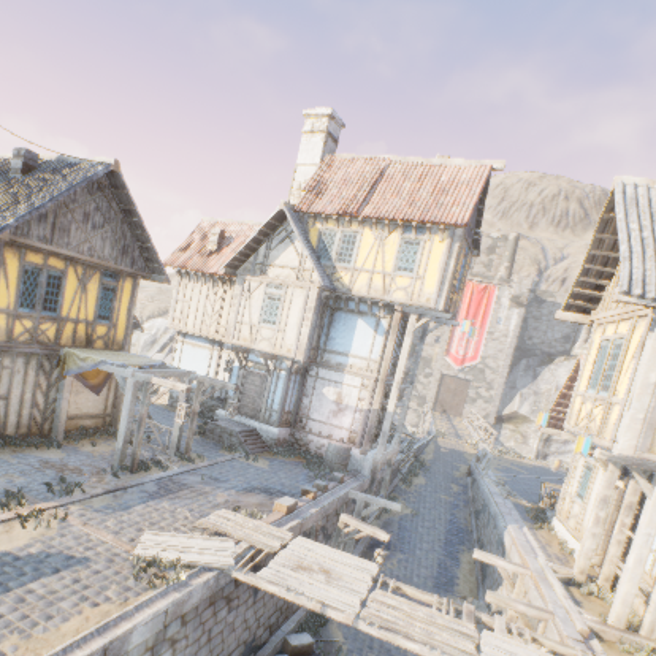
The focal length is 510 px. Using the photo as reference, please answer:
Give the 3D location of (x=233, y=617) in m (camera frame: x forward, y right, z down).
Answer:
(10.47, -2.10, 6.50)

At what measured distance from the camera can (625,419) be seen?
11070 mm

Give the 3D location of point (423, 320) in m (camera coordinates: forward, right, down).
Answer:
(20.24, 3.53, -0.14)

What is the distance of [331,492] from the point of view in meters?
16.8

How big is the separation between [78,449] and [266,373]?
8.57 meters

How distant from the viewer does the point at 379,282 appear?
2050cm

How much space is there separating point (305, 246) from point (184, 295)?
781cm

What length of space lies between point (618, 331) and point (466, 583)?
37.9 ft

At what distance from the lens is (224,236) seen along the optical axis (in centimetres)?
2573

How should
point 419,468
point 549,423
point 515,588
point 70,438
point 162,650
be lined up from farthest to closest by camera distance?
point 419,468 → point 549,423 → point 70,438 → point 515,588 → point 162,650

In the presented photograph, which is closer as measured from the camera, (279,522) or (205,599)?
(205,599)

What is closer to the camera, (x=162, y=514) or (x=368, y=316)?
(x=162, y=514)

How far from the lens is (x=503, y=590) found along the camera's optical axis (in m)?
15.9

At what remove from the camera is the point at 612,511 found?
621 inches

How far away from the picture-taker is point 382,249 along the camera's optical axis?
20.6 meters

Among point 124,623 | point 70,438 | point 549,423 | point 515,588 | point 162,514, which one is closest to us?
point 124,623

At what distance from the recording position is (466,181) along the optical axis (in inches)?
834

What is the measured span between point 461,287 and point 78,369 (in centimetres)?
1585

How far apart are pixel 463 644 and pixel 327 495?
7.90 m

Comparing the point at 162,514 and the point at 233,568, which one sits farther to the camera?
the point at 162,514

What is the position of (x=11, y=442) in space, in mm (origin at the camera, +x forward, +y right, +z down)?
(13835, -9518, 3426)

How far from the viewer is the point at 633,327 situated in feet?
39.6

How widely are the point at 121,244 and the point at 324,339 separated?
8957 millimetres
